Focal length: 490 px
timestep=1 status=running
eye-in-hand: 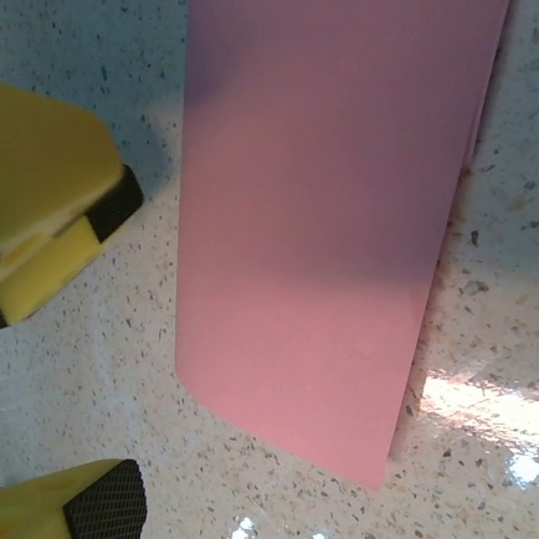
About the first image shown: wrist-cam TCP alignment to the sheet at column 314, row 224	0.9 centimeters left, then 3.0 centimeters up.
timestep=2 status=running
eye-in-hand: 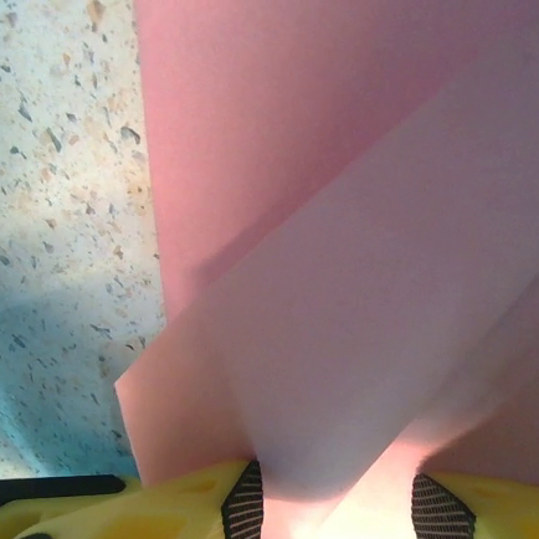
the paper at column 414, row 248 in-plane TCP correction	0.9 centimeters right, then 4.9 centimeters up.
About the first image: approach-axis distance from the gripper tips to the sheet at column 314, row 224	7.1 centimeters.
